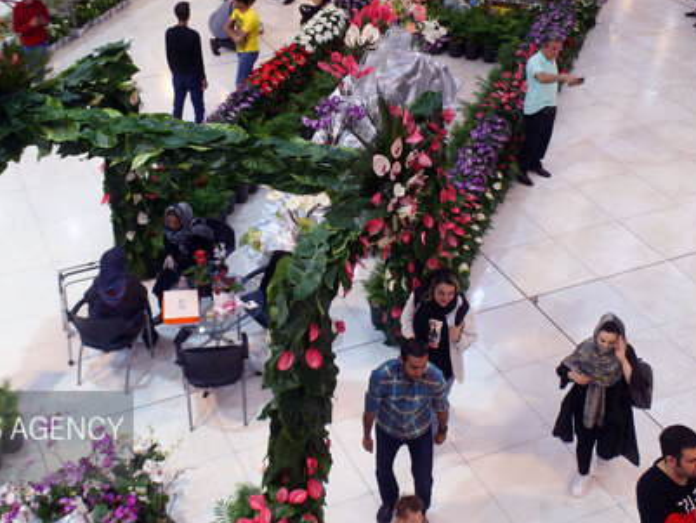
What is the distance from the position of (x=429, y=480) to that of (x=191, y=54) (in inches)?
200

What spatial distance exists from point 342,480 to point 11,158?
2.78 metres

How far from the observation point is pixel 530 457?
6135 mm

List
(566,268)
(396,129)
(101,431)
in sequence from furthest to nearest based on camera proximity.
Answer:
1. (566,268)
2. (101,431)
3. (396,129)

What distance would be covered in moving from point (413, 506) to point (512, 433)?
167 centimetres

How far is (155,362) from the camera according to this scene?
6.86m

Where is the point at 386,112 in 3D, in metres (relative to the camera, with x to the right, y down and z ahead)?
(0.18, -0.71, 4.52)

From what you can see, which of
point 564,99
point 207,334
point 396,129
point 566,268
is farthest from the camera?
point 564,99

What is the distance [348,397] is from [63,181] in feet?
13.3

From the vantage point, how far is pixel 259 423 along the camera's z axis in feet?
21.0

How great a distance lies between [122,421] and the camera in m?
6.38

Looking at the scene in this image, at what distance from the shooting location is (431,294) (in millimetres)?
5628

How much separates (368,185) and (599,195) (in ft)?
15.5

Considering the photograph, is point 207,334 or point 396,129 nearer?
point 396,129

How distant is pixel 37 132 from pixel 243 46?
5.12 meters

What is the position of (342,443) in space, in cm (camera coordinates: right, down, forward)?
(-4, 118, 620)

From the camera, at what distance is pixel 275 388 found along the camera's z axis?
456 centimetres

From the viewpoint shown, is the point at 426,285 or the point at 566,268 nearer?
the point at 426,285

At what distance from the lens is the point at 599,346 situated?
531 cm

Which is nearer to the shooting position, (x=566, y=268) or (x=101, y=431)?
(x=101, y=431)

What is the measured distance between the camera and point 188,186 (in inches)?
287

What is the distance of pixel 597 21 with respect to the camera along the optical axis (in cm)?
1226

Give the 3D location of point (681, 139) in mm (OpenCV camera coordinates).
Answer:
(3301, -1211, 9605)
